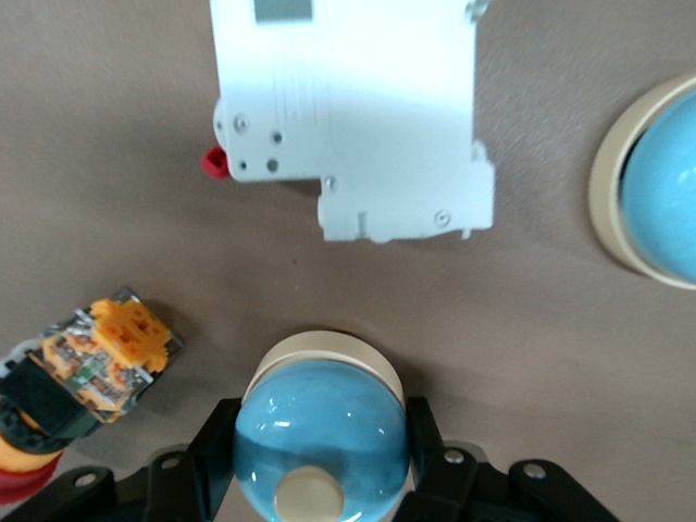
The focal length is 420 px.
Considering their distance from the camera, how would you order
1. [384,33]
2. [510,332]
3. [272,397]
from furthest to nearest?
[510,332] → [272,397] → [384,33]

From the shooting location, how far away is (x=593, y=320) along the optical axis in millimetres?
144

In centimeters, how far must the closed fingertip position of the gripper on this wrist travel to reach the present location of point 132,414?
7.7

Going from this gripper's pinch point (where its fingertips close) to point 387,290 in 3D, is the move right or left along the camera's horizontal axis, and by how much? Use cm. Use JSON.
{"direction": "right", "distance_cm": 2.4}

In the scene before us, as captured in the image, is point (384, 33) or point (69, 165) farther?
point (69, 165)

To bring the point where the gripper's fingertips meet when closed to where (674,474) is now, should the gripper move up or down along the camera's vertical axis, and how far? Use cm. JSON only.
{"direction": "down", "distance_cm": 2.0}

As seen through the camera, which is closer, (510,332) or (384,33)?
(384,33)

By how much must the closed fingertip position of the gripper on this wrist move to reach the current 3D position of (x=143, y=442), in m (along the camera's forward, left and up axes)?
(0.007, 0.074, -0.014)

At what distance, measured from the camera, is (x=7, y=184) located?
5.74 inches

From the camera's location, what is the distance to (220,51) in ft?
0.321

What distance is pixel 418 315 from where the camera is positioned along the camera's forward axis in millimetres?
149

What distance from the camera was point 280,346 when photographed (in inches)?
5.83

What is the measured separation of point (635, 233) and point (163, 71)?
150 mm

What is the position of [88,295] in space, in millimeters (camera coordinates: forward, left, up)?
(155, 97, -12)

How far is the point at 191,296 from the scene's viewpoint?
0.500ft

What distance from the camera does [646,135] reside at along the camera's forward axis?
0.114 metres

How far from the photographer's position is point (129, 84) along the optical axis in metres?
0.134

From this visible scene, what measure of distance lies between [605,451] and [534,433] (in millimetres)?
28

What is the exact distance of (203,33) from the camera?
12.9 cm

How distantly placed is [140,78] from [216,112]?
0.052m

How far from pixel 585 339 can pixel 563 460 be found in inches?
2.00

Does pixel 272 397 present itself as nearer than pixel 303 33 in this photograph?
No

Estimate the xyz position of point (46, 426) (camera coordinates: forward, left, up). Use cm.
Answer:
(13.5, 9.9, -5.3)

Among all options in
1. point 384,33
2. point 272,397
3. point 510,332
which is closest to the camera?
point 384,33

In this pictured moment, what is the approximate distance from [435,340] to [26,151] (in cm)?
15.6

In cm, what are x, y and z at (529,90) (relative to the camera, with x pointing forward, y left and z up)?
(12.7, -5.4, 5.2)

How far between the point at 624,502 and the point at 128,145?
22.6 cm
